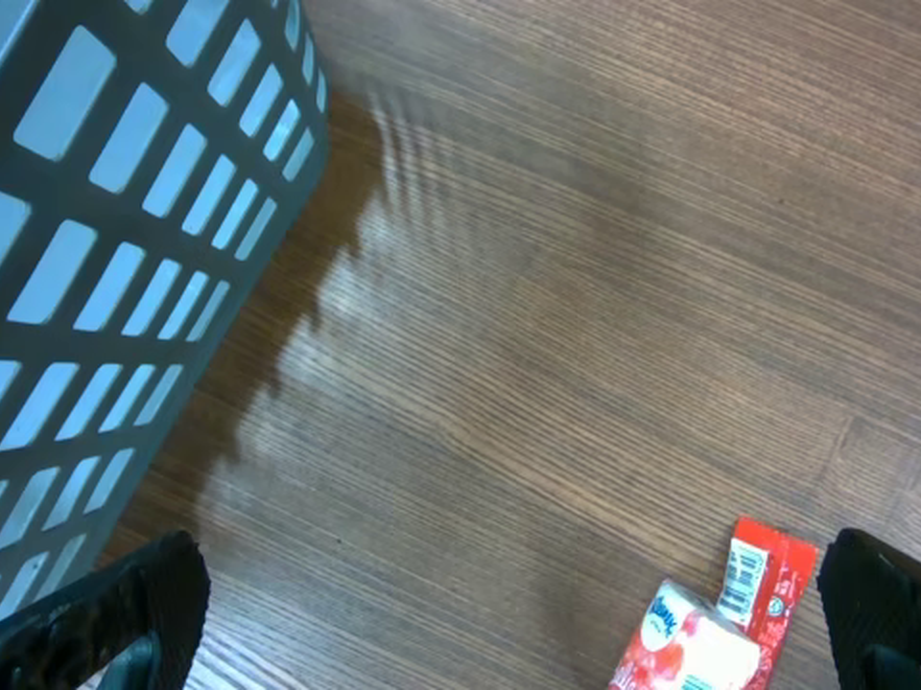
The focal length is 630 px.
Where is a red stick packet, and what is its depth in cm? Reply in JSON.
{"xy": [770, 568], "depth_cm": 27.0}
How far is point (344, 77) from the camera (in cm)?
30.2
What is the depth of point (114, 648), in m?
0.074
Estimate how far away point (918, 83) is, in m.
0.298
